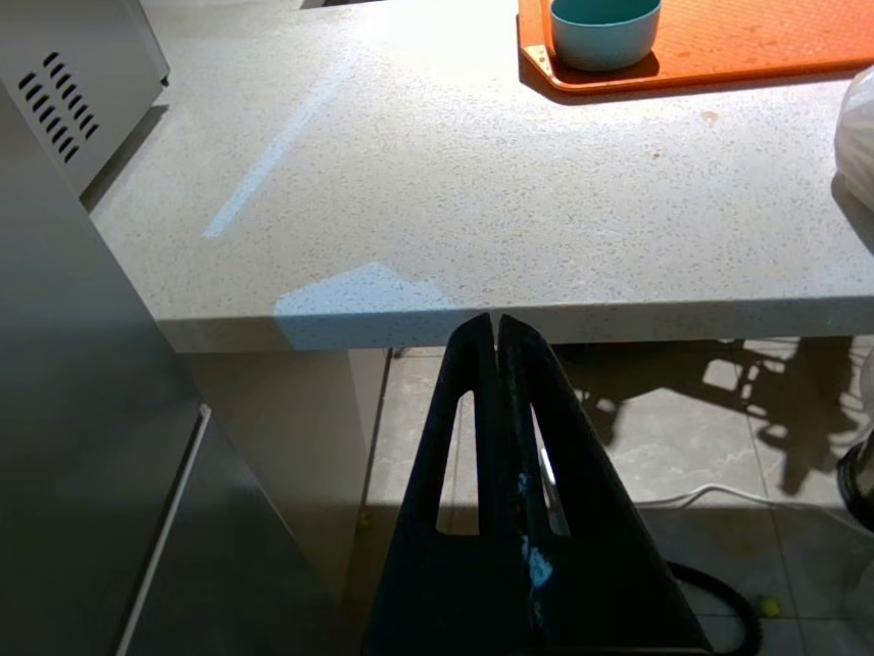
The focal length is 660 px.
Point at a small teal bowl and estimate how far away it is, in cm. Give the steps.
Location: (607, 41)
Edges: (551, 29), (656, 29)
Span in the image = 656 - 551 = 105 px
True span: about 9.9 cm
Depth = focal length * true span / span in the image = 660 * 9.9 / 105 = 62.2 cm
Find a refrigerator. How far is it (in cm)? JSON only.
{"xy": [44, 557], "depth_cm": 31.7}
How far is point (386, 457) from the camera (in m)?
1.325
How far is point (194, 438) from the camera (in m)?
0.481
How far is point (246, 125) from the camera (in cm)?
69.3
